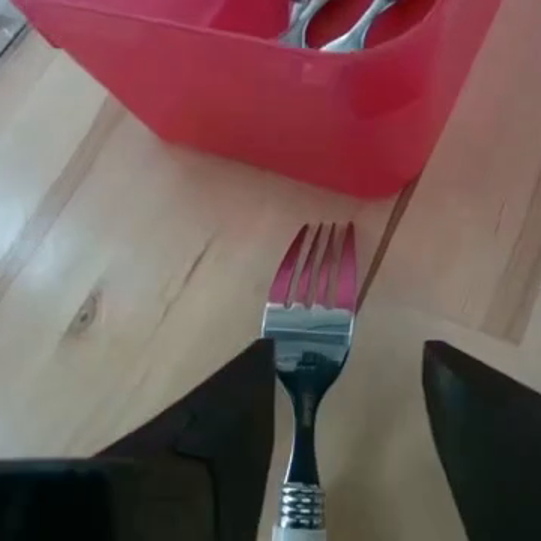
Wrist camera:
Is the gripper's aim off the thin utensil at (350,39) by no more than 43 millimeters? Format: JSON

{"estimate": false}

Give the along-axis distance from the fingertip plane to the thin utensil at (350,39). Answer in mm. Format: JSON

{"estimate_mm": 93}

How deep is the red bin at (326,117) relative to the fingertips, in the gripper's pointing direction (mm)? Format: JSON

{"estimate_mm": 29}

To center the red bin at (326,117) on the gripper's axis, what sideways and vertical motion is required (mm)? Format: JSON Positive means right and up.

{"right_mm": -5, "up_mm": 51}

